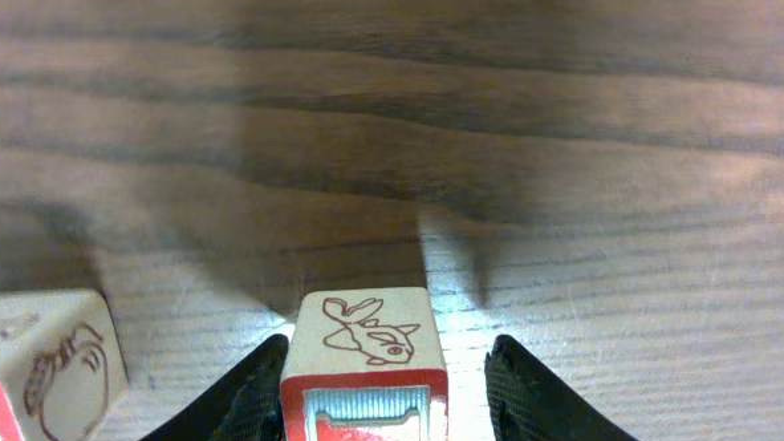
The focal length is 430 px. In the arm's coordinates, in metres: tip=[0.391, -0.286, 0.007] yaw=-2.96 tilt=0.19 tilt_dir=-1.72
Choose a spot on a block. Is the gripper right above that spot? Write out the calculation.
Block: at (364, 379)
Where the gripper would land: (382, 360)
Offset right in the image ≈ -0.004 m
Offset up in the image ≈ 0.009 m (measured parallel to the ground, though from here the point appears below the landing spot)
Image right, in the arm's axes = (cos(yaw), sin(yaw)) = (cos(-2.96), sin(-2.96)) = (-0.984, -0.181)
Image up, in the arm's axes = (-sin(yaw), cos(yaw)) = (0.181, -0.984)
Move = offset right * image right + offset up * image up = -0.004 * (-0.984, -0.181) + 0.009 * (0.181, -0.984) = (0.006, -0.008) m
New position = tip + move = (0.391, -0.286) + (0.006, -0.008) = (0.397, -0.294) m
Distance to move = sqrt(0.006^2 + (-0.008)^2) = 0.010 m
Lined up (within 0.02 m)? 0.010 < 0.02, so yes
